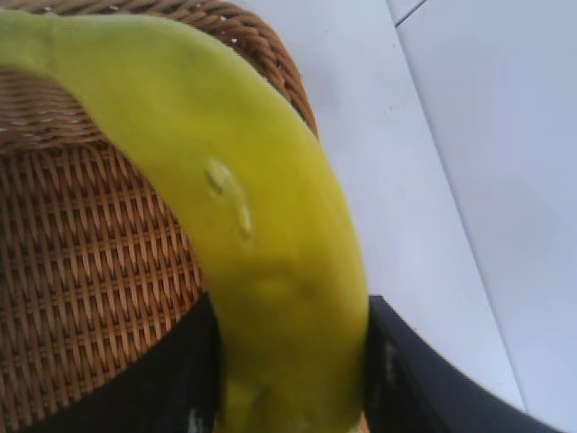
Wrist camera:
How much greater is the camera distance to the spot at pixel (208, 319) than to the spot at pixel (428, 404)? ~1.1 inches
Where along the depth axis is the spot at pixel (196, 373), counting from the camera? ~3.5 inches
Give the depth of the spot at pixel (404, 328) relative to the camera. ~3.9 inches
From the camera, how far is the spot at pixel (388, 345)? ~3.7 inches
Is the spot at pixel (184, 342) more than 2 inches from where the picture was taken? yes
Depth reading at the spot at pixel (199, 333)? ~3.7 inches
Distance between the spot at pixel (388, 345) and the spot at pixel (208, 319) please ~1.5 inches
